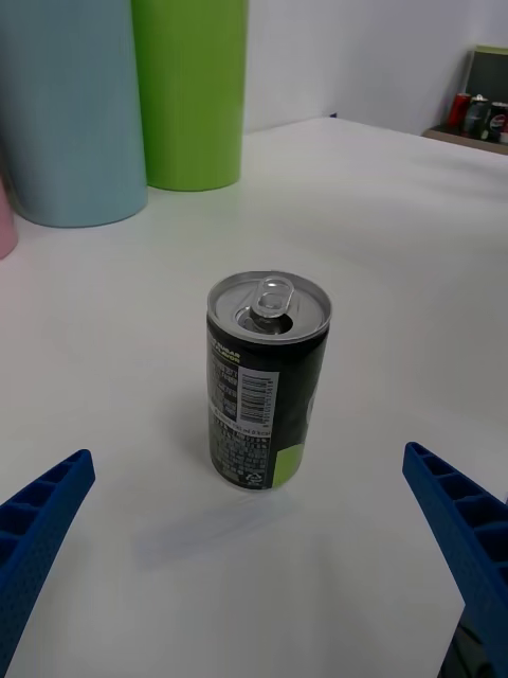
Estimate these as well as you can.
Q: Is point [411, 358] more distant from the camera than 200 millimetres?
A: yes
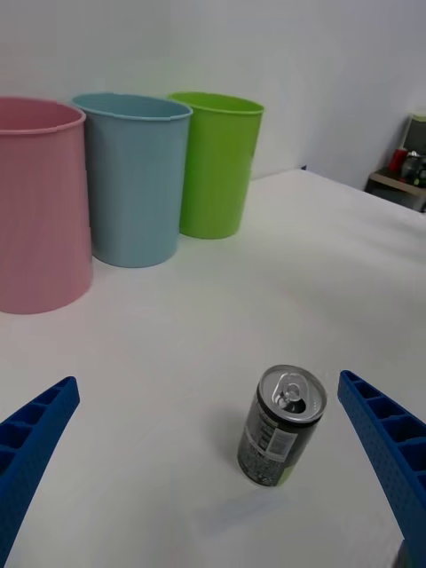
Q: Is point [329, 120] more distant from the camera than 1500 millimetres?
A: no
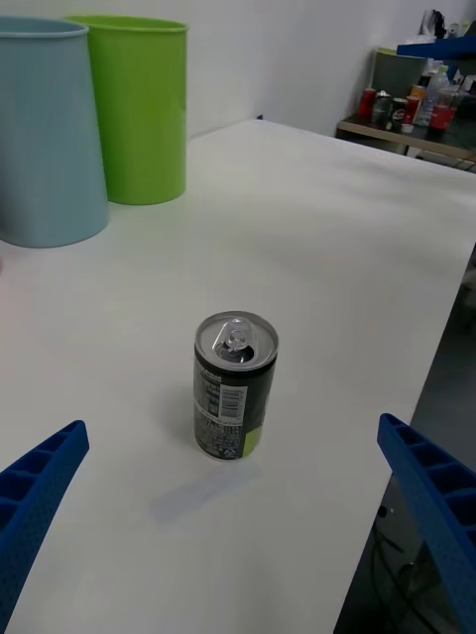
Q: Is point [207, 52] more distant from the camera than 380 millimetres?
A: yes
